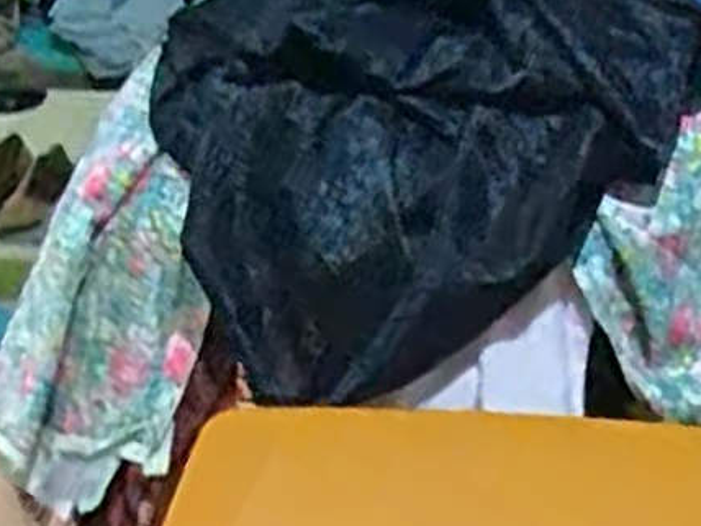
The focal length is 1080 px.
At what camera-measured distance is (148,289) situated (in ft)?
3.221

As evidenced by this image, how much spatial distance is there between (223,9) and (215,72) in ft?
0.326

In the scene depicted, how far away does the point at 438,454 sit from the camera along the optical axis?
694mm

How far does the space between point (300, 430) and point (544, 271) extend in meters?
0.254

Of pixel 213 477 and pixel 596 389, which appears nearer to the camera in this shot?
pixel 213 477

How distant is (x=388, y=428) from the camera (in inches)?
28.29

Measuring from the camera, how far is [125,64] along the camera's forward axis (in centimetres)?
139.8

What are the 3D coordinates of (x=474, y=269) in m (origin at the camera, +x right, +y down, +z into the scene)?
(0.099, 0.005, 0.861)

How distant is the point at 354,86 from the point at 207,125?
136mm

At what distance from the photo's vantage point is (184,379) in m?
0.976

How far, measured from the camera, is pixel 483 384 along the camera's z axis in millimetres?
959

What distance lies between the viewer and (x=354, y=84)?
0.904 metres

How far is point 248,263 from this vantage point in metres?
0.933

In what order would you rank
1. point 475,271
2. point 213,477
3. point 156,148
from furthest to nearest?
point 156,148 → point 475,271 → point 213,477

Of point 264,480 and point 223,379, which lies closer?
point 264,480

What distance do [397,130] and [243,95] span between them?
13.4cm

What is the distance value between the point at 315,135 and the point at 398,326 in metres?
0.174

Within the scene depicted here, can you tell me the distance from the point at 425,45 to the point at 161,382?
381 mm

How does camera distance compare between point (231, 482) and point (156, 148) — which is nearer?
point (231, 482)

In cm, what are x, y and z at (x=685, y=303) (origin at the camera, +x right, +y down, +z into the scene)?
(30.5, 3.7, 97.6)

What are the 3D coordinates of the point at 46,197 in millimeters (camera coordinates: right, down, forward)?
(-534, -116, 1926)

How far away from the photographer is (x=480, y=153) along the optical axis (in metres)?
0.892

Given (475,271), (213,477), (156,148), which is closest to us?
(213,477)
